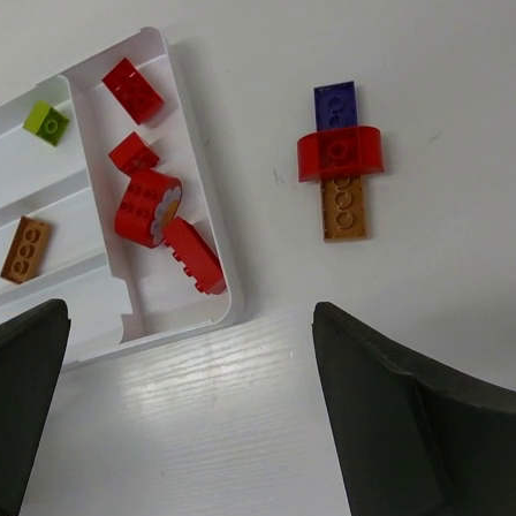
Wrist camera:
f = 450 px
Q: Cropping slivers off the image's upper edge, which object is lost sooner, the orange-brown brick located at (24, 249) or the red arch?
A: The red arch
Q: Which direction, left or right as seen by the camera, moves the red arch horizontally farther from the lime green brick located at (46, 121)?
A: Right
Q: If a robot told to pick up whichever of the orange-brown brick located at (24, 249) or the red arch is on the right grabbed the wrong one, which did it grab?
A: The orange-brown brick
Q: Which side of centre, right or left, is the only one the orange-brown brick located at (24, 249) is absent from?
A: Right
Q: Counting the lime green brick located at (46, 121) and the dark blue brick located at (334, 105), how many lie further left in the image than the dark blue brick located at (334, 105): one or none?
A: One
Q: Suppose the lens faces south horizontally: is the orange-brown plate located at (346, 210) more to the west or east of the image centre?
A: West
